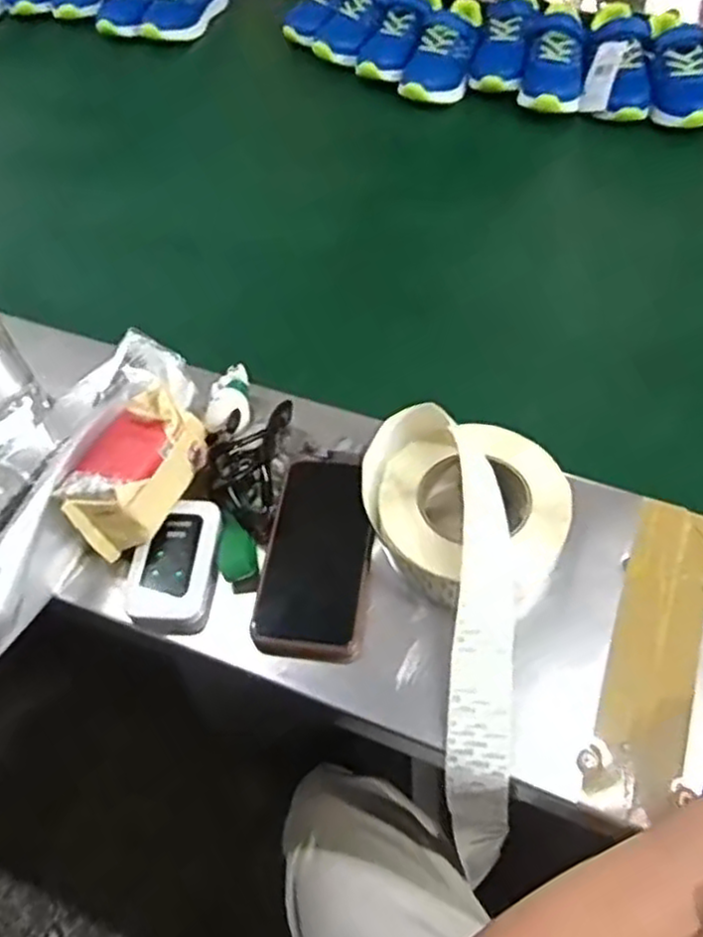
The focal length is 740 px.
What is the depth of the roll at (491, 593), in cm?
51.6
